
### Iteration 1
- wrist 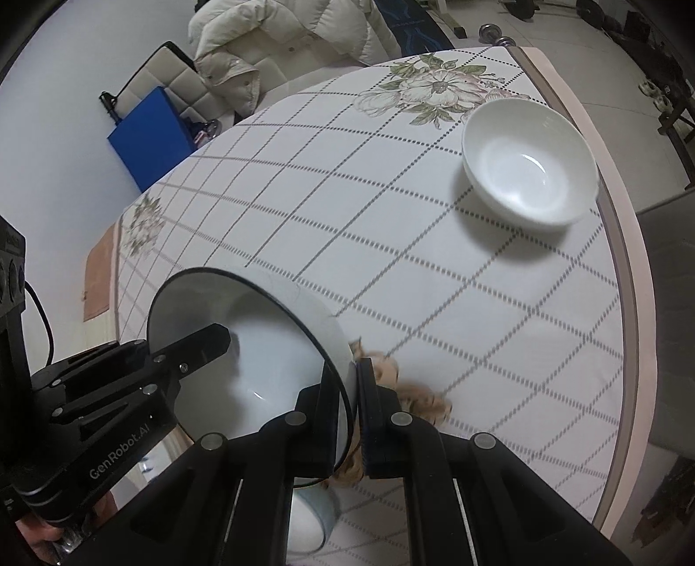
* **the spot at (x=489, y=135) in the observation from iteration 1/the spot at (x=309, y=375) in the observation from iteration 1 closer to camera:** the spot at (x=309, y=375) in the observation from iteration 1

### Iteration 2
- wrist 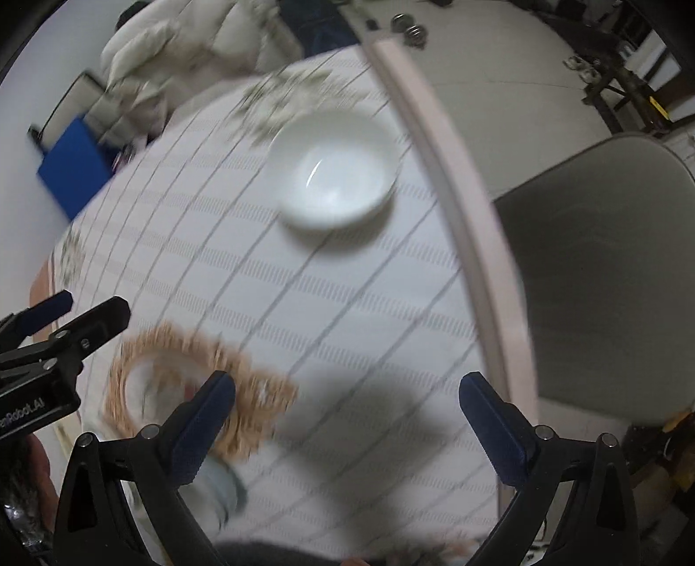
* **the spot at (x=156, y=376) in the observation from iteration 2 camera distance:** 26.9 centimetres
